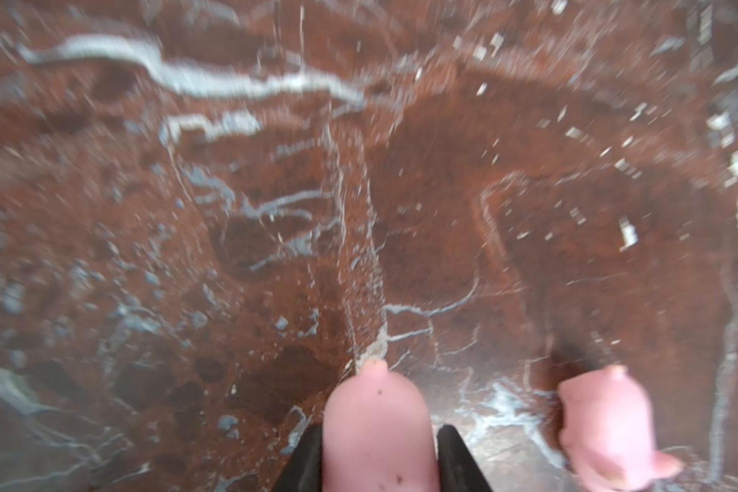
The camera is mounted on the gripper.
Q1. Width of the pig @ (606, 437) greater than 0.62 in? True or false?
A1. true

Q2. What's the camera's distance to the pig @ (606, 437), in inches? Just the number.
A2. 5.0

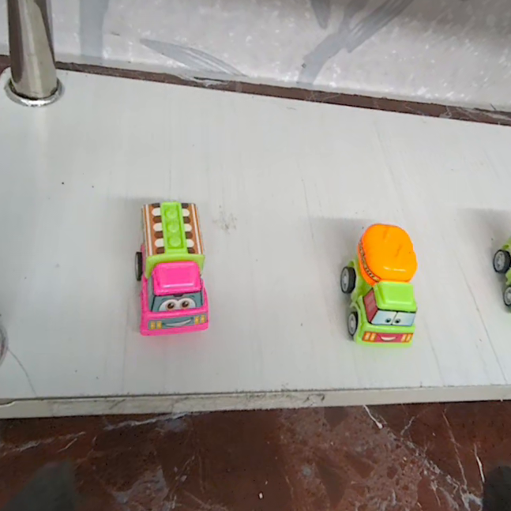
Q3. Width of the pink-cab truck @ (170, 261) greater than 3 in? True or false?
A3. false

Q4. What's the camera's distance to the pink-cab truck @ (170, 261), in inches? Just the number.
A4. 8.9

